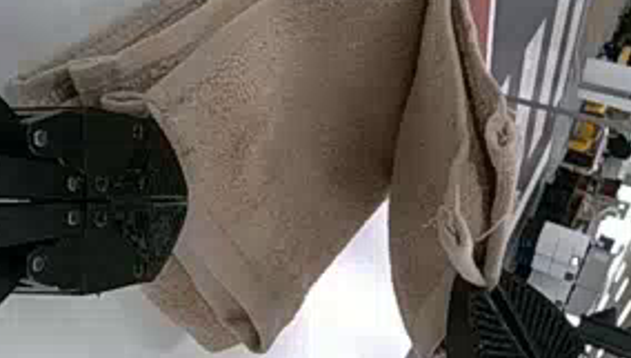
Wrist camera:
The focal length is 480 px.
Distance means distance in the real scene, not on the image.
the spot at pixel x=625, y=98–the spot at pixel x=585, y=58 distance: 98.1 cm
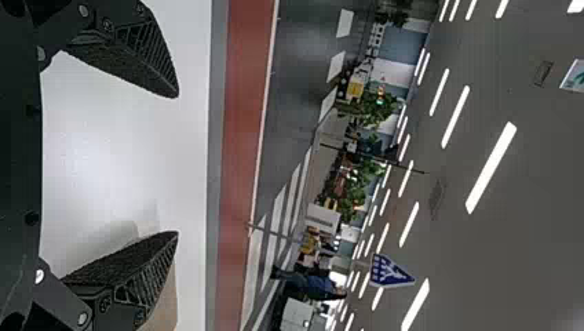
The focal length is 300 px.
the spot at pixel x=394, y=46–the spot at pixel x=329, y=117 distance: 843.1 cm
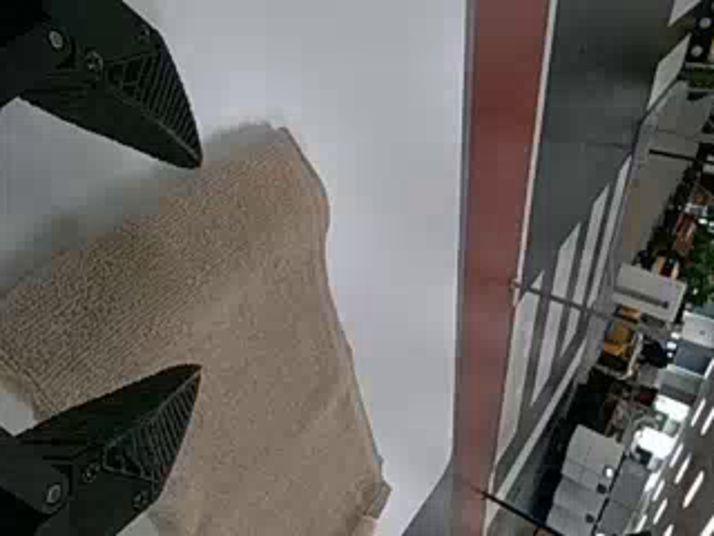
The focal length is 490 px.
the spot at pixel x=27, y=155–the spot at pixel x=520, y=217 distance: 320.7 cm
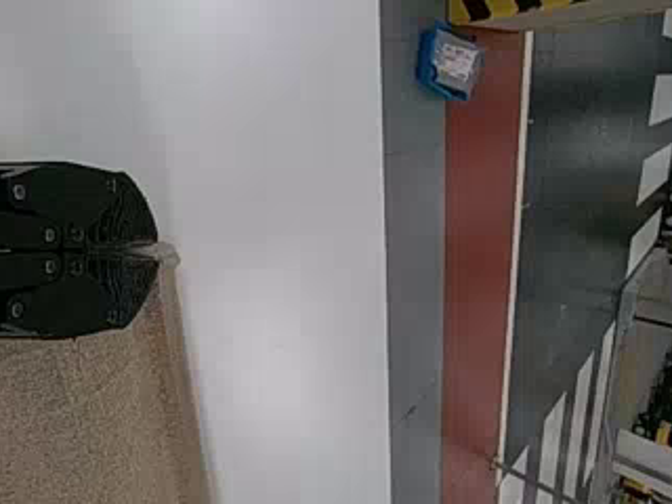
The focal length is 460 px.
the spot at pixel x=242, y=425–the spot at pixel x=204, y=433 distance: 3.3 cm
